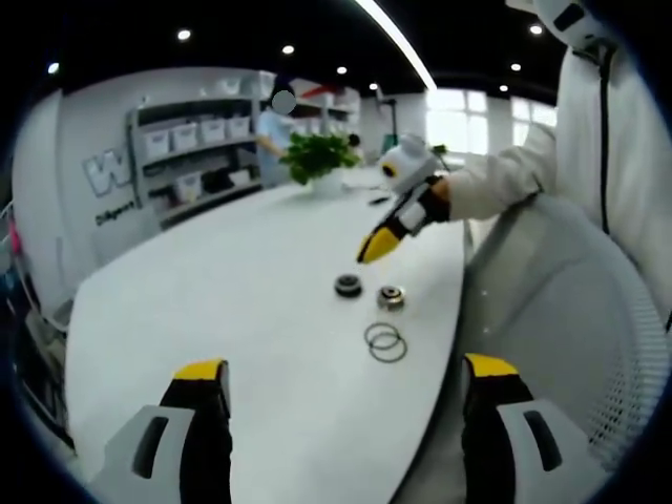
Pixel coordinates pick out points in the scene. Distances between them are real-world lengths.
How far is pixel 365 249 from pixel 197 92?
2553 millimetres

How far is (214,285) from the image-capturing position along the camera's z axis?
0.397m

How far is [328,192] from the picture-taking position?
3.142ft

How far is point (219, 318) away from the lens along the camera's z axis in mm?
308

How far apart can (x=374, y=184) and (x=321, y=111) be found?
2.856 m

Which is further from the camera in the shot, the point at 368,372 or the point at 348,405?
the point at 368,372

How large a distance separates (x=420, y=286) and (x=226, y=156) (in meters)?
3.011

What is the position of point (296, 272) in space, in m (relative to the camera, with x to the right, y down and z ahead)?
(-0.086, 0.027, 0.417)

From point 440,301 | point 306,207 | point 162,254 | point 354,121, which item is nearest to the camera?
point 440,301

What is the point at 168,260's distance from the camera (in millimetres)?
523

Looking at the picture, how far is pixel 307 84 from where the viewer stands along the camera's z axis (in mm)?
3191

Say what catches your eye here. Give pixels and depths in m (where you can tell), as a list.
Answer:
- white mesh chair (588, 315)
- wheels (348, 285): 0.338 m

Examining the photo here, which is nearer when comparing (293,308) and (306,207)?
(293,308)

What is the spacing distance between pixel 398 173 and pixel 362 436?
1.033 feet

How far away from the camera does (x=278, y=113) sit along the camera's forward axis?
1526 millimetres

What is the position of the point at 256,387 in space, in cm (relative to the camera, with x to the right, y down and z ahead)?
(-9.4, 14.3, 20.4)

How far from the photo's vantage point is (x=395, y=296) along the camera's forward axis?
304 millimetres

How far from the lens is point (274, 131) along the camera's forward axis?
153.8 cm
